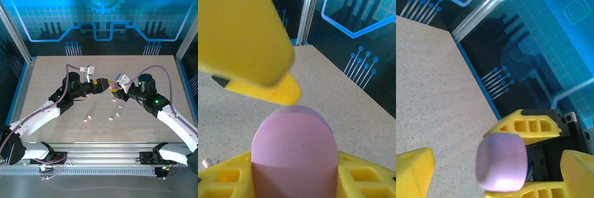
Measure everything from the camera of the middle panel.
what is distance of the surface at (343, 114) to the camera Approx. 52.0 cm
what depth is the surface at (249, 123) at Approx. 42.8 cm
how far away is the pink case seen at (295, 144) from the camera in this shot Approx. 7.0 cm
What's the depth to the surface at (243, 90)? Approx. 10.5 cm
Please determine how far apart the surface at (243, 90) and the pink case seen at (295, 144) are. Approx. 5.5 cm
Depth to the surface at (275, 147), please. Approx. 7.0 cm
